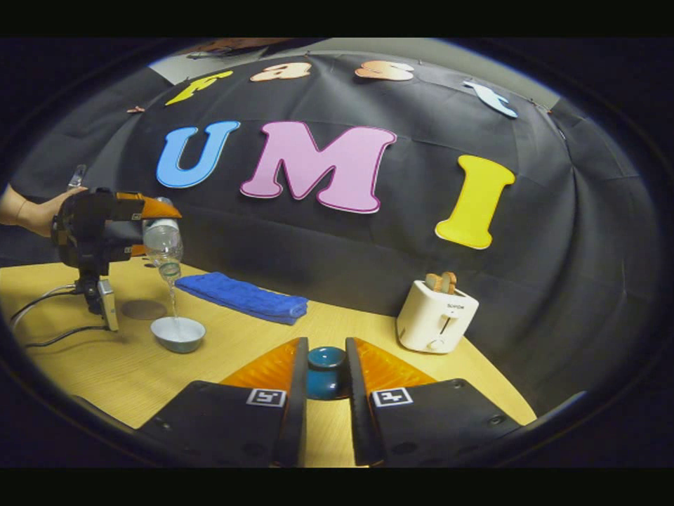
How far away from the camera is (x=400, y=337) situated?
40.1 cm

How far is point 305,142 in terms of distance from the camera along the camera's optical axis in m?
0.484

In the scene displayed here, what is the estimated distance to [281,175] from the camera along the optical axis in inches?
19.97

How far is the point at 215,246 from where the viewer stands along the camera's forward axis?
57.6 cm

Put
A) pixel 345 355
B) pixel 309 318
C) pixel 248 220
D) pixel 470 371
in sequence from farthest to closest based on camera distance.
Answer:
pixel 248 220
pixel 309 318
pixel 470 371
pixel 345 355

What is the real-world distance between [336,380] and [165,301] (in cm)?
43.3

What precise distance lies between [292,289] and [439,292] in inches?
15.28

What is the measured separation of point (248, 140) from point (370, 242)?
19.11 inches

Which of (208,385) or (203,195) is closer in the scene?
(208,385)

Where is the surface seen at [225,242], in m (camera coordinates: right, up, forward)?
(-0.330, 0.043, 0.568)

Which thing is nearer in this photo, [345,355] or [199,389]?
[199,389]

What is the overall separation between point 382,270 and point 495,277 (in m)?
0.367

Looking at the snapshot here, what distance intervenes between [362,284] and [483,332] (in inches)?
18.69

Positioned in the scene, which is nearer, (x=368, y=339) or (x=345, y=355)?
(x=345, y=355)

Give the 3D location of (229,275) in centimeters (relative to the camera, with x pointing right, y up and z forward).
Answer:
(-33.0, -7.5, 59.5)

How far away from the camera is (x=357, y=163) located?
1.598 feet

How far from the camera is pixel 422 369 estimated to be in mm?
304

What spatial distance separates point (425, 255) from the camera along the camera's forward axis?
0.517 m

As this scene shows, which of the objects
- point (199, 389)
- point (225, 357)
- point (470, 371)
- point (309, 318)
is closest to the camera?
point (199, 389)

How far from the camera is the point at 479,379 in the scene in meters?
0.257

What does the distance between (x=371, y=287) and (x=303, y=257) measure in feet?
0.653

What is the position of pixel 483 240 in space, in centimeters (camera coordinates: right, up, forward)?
(41.2, 5.0, 48.3)

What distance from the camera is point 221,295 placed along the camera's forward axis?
0.431 meters
